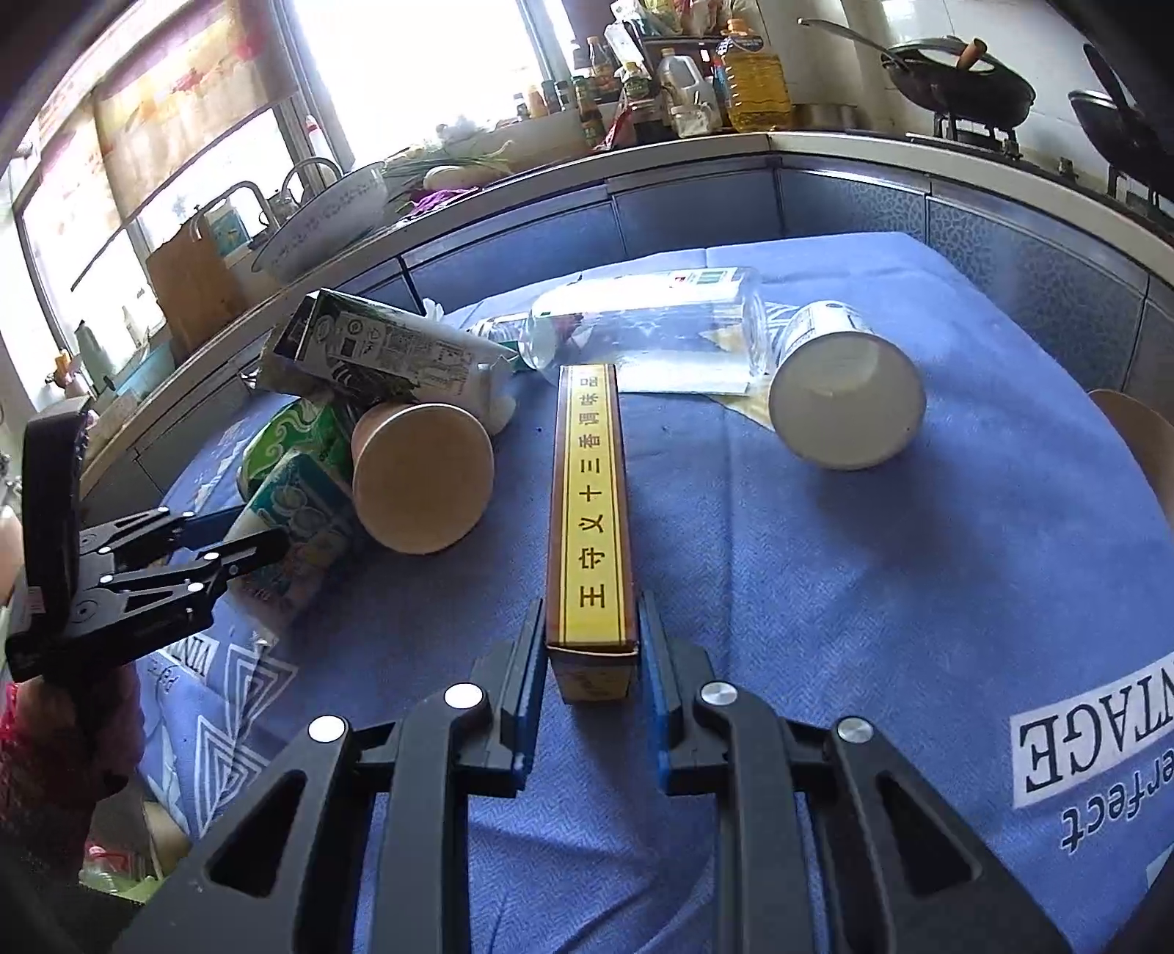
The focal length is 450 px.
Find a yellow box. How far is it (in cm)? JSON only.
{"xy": [593, 643], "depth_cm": 10.4}
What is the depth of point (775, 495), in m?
0.185
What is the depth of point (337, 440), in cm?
25.9
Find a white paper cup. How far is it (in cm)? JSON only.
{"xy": [845, 392], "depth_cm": 15.7}
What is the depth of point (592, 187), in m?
0.648
